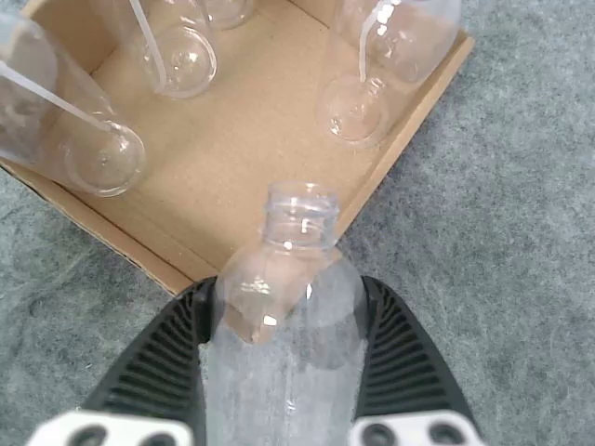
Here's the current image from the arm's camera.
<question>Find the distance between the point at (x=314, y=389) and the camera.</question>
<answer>Approx. 0.117 meters.</answer>
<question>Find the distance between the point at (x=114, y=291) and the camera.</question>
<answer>Approx. 0.205 meters.</answer>
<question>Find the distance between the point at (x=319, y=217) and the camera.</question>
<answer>Approx. 0.124 meters.</answer>
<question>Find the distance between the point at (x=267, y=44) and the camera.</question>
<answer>Approx. 0.230 meters.</answer>
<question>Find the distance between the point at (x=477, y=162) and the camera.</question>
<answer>Approx. 0.229 meters.</answer>
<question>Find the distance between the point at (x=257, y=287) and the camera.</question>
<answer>Approx. 0.118 meters.</answer>
